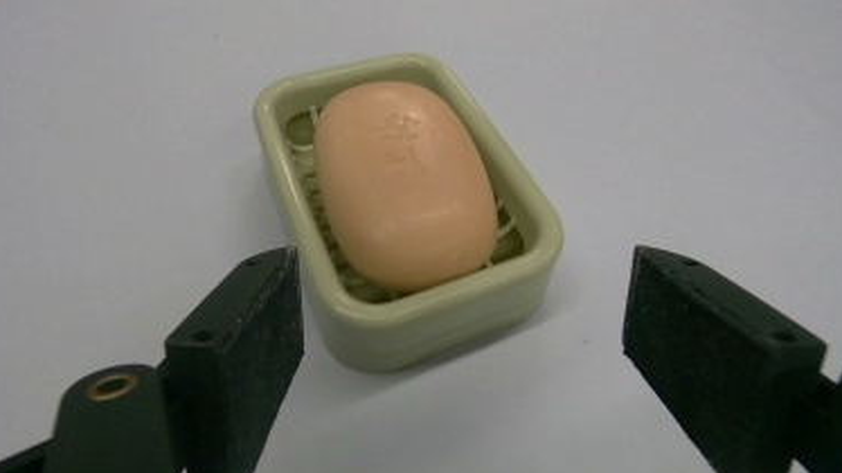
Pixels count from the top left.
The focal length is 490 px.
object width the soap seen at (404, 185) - 0.056 meters
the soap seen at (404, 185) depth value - 0.156 meters
